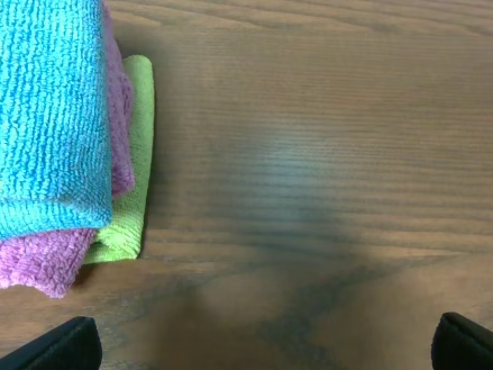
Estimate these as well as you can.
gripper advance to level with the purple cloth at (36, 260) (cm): 4.5
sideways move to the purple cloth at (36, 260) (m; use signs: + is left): 0.086
